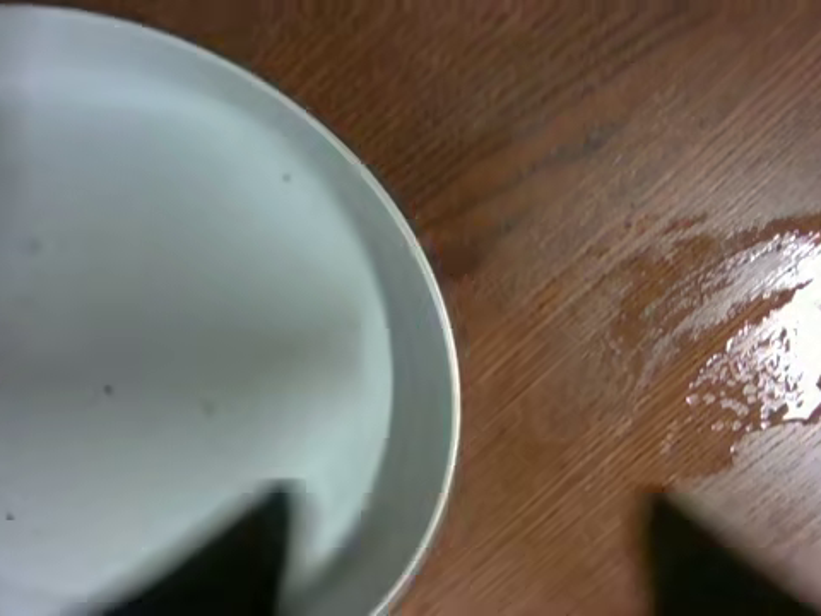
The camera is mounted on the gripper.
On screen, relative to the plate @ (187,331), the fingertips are lower.
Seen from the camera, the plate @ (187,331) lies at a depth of 15.4 cm.
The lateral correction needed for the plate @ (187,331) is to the left.
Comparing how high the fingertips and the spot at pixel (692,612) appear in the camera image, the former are higher.
